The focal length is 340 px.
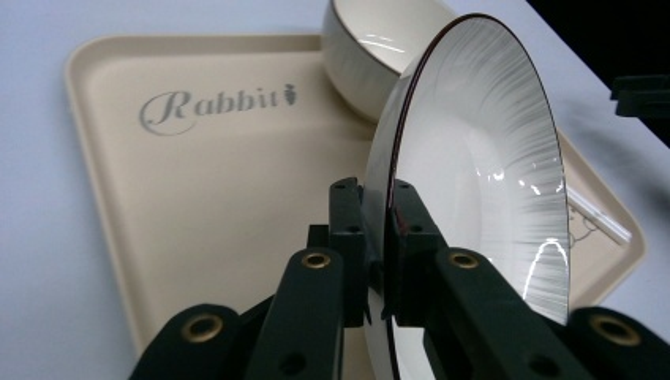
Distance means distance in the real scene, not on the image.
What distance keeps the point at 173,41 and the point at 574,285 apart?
0.326 m

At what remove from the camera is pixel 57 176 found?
0.535ft

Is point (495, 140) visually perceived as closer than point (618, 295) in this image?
Yes

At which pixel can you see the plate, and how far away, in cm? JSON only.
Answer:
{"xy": [481, 182], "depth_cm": 18.3}

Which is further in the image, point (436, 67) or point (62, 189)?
point (62, 189)

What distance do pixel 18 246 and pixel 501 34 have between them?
0.725ft

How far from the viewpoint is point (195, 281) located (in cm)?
16.0

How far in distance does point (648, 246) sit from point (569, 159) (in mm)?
104

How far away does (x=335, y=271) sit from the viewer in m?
0.068

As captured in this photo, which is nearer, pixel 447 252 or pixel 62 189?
pixel 447 252

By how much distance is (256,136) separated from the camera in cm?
21.5

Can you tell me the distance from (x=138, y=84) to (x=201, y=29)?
0.239 ft

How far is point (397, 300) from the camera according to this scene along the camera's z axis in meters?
0.078

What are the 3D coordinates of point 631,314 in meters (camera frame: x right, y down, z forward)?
(0.225, 0.094, 0.258)

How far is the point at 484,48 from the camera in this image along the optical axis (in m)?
0.143

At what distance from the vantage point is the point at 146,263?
15.6cm

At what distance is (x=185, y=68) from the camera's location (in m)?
0.222

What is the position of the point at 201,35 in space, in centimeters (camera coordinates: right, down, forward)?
(-8.9, -10.3, 22.8)
